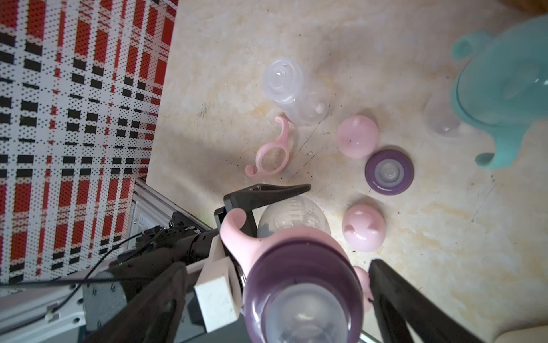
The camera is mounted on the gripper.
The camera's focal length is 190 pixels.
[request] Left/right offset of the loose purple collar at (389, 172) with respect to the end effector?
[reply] right: 7in
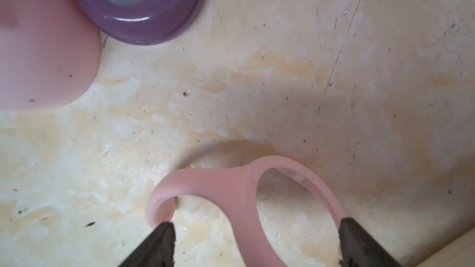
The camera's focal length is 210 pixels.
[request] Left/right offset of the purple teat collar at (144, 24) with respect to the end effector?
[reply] left: 2in
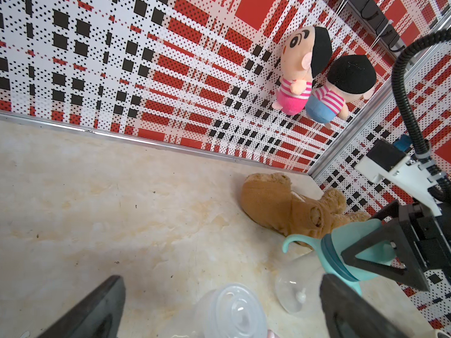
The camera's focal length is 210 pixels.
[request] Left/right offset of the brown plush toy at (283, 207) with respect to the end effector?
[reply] right: 5in
